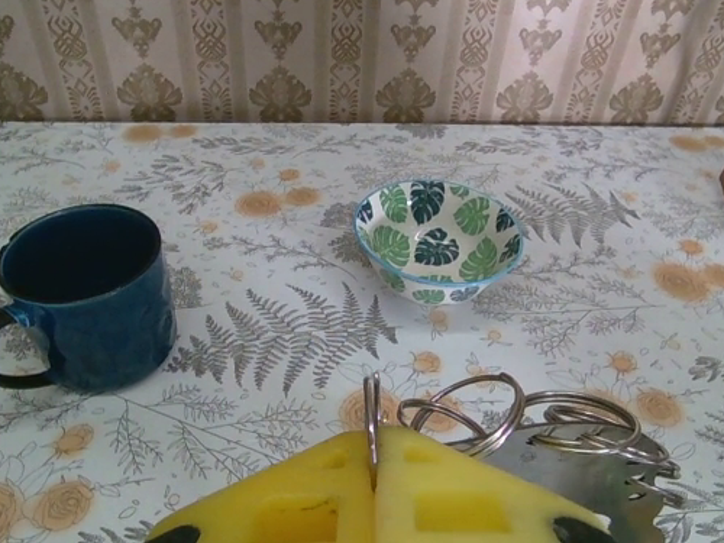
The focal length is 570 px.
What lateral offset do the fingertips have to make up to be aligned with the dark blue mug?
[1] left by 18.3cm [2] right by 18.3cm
1
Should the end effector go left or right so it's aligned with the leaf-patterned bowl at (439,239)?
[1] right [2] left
1
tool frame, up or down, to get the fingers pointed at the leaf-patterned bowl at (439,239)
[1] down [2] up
1
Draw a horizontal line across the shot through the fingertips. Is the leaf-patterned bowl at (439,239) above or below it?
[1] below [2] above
2
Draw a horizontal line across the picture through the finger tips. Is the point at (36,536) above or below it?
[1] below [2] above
1
